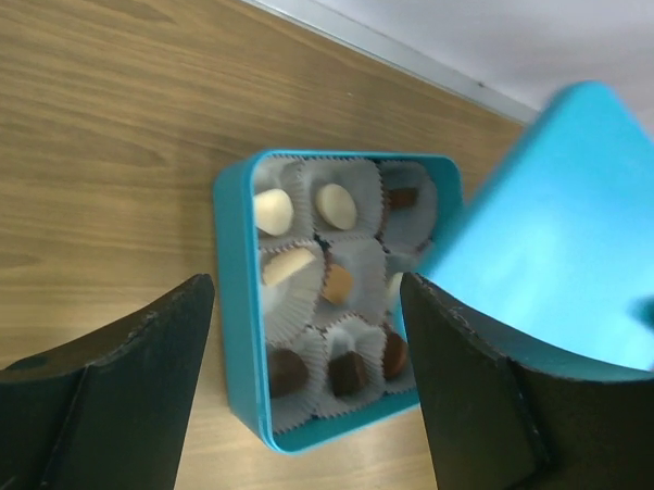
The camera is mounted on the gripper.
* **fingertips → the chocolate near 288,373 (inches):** 6.4
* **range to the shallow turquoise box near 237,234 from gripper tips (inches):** 4.7
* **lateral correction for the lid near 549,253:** right
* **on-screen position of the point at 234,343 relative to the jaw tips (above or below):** below
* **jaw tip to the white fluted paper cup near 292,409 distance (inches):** 7.1
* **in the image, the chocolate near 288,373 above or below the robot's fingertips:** below
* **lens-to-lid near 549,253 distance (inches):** 9.8
